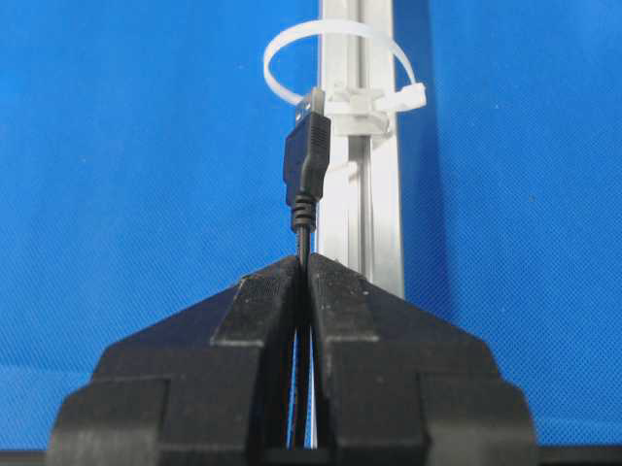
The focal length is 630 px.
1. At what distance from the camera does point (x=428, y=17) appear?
296 mm.
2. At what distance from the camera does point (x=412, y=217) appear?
251 mm.
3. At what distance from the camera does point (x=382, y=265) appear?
215 mm.
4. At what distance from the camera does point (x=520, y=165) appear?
263 mm.
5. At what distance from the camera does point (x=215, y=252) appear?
244 mm.
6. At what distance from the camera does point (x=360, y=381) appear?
84 mm.
